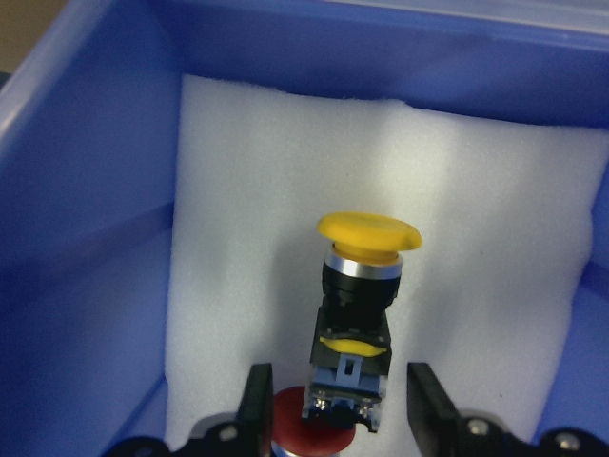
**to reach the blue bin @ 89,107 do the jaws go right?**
No

